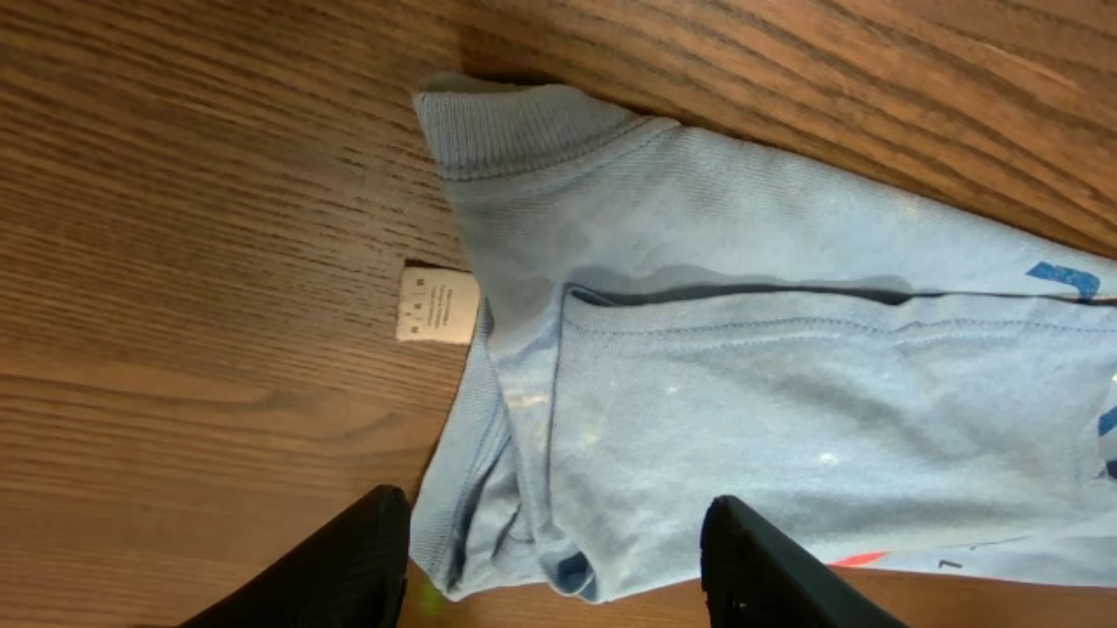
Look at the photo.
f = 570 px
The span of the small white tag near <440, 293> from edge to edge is 0.9 inches.
